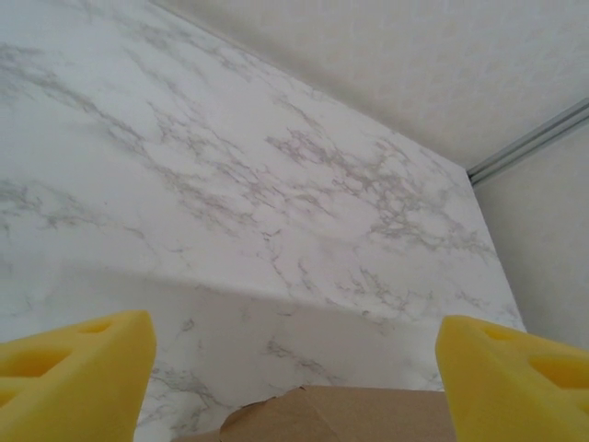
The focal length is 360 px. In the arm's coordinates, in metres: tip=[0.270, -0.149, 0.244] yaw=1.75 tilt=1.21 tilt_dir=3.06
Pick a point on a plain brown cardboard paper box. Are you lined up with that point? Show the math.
Plain brown cardboard paper box: at (309, 413)
Where the gripper would land if lowered straight down: (109, 414)
Offset right in the image: about 0.050 m
Offset up in the image: about -0.010 m
Image right, in the arm's axes = (cos(yaw), sin(yaw)) = (cos(1.75), sin(1.75)) = (-0.178, 0.984)
Image up, in the arm's axes = (-sin(yaw), cos(yaw)) = (-0.984, -0.178)
Move = offset right * image right + offset up * image up = 0.050 * (-0.178, 0.984) + (-0.010) * (-0.984, -0.178) = (0.001, 0.051) m
New position = tip + move = (0.270, -0.149) + (0.001, 0.051) = (0.271, -0.098) m
Distance to move = sqrt(0.001^2 + 0.051^2) = 0.051 m
Lined up (within 0.02 m)? 0.051 >= 0.02, so no
